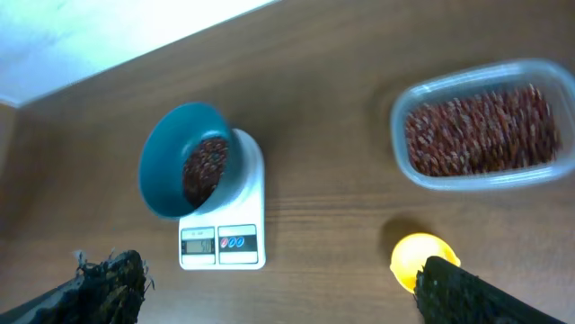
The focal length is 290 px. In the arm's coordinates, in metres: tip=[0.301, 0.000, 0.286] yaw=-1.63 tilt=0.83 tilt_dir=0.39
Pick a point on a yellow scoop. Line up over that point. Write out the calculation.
Yellow scoop: at (420, 246)
Going straight down, the gripper lands at: (391, 257)
Error right in the image ≈ 0.034 m
Error up in the image ≈ 0.013 m
Image right, in the arm's axes = (cos(yaw), sin(yaw)) = (cos(-1.63), sin(-1.63)) = (-0.059, -0.998)
Image up, in the arm's axes = (-sin(yaw), cos(yaw)) = (0.998, -0.059)
Move = error right × image right + error up × image up = 0.034 × (-0.059, -0.998) + 0.013 × (0.998, -0.059) = (0.011, -0.035) m
Goal = tip + move = (0.301, 0.000) + (0.011, -0.035) = (0.312, -0.035) m
Length of the move = √(0.011² + (-0.035)²) = 0.037 m
Already lined up (within 0.02 m)? 0.037 ≥ 0.02, so no
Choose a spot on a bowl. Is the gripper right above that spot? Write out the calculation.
Bowl: at (508, 75)
Going straight down, the gripper lands at: (391, 257)
Error right in the image ≈ 0.138 m
Error up in the image ≈ 0.178 m
Image right, in the arm's axes = (cos(yaw), sin(yaw)) = (cos(-1.63), sin(-1.63)) = (-0.059, -0.998)
Image up, in the arm's axes = (-sin(yaw), cos(yaw)) = (0.998, -0.059)
Move = error right × image right + error up × image up = 0.138 × (-0.059, -0.998) + 0.178 × (0.998, -0.059) = (0.170, -0.148) m
Goal = tip + move = (0.301, 0.000) + (0.170, -0.148) = (0.471, -0.148) m
Length of the move = √(0.170² + (-0.148)²) = 0.225 m
Lined up (within 0.02 m)? 0.225 ≥ 0.02, so no
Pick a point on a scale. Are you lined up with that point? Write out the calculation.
Scale: at (220, 233)
Going straight down, the gripper lands at: (391, 257)
Error right in the image ≈ -0.241 m
Error up in the image ≈ 0.032 m
Image right, in the arm's axes = (cos(yaw), sin(yaw)) = (cos(-1.63), sin(-1.63)) = (-0.059, -0.998)
Image up, in the arm's axes = (-sin(yaw), cos(yaw)) = (0.998, -0.059)
Move = error right × image right + error up × image up = -0.241 × (-0.059, -0.998) + 0.032 × (0.998, -0.059) = (0.046, 0.239) m
Goal = tip + move = (0.301, 0.000) + (0.046, 0.239) = (0.347, 0.239) m
Length of the move = √(0.046² + 0.239²) = 0.243 m
Lined up (within 0.02 m)? 0.243 ≥ 0.02, so no
